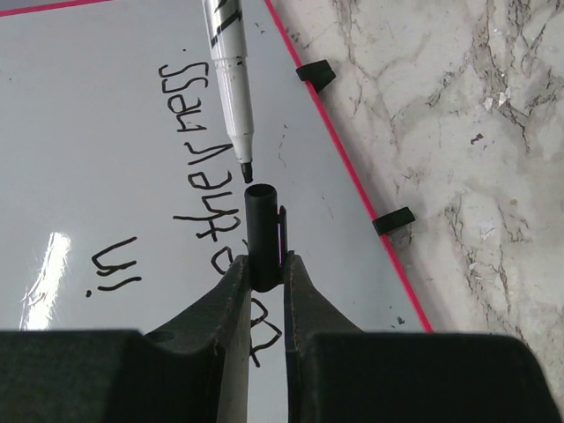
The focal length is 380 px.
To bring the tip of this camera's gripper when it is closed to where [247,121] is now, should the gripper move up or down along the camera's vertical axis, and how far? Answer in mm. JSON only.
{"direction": "up", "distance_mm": 46}

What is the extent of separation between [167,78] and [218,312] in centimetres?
29.4

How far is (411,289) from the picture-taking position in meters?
0.282

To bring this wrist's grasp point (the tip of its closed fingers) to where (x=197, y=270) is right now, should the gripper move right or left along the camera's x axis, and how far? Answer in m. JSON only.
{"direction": "left", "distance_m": 0.055}

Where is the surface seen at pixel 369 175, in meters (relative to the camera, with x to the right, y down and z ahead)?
(0.078, -0.032, 0.337)

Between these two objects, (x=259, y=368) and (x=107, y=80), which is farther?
(x=107, y=80)

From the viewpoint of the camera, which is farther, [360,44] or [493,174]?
[360,44]

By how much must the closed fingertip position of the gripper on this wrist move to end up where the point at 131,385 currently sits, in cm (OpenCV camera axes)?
(-1.1, -0.3, -11.0)

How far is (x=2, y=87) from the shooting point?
0.310 meters

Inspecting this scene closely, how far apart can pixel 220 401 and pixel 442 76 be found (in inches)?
11.72

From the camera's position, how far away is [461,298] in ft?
0.936

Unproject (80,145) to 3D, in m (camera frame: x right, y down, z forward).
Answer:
(-0.157, -0.051, 0.299)

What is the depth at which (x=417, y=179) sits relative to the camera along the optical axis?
1.012 ft

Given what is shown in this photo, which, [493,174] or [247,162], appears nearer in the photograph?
[247,162]

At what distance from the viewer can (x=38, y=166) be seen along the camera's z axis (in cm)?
28.8

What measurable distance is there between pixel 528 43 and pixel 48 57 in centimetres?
37.5

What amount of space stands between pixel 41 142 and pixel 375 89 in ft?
0.904

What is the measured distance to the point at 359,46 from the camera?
34.4cm

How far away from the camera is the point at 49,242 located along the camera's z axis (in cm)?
26.7

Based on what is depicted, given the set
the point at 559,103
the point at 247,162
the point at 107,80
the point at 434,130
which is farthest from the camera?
the point at 107,80

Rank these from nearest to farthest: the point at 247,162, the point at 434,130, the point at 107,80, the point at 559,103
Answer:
the point at 247,162 → the point at 559,103 → the point at 434,130 → the point at 107,80

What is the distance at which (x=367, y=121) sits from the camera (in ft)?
1.110

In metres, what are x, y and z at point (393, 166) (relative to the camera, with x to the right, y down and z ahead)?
(0.095, -0.038, 0.322)

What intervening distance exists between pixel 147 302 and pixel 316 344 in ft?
0.799

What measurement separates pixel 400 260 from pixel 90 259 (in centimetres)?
23.8

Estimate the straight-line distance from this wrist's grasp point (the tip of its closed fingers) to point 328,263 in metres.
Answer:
0.140

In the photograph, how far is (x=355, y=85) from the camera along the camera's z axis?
1.137 ft
